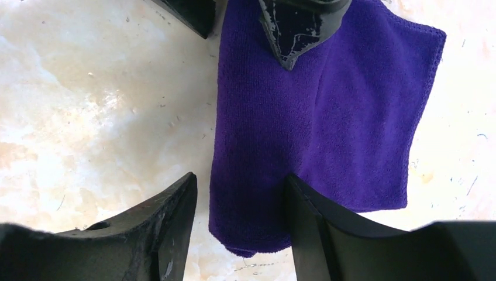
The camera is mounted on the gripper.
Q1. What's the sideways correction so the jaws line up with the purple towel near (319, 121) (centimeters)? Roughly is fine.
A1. right 5 cm

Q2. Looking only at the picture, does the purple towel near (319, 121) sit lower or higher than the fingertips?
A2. higher

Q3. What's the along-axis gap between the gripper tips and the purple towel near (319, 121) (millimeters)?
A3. roughly 42 mm

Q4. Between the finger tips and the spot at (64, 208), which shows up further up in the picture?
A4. the finger tips

